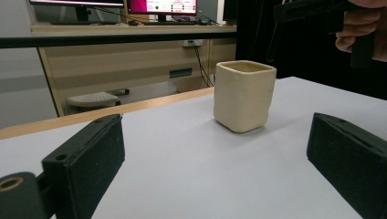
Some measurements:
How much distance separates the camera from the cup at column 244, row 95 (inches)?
11.9 inches.
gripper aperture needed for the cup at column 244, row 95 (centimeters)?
9.4 centimeters.
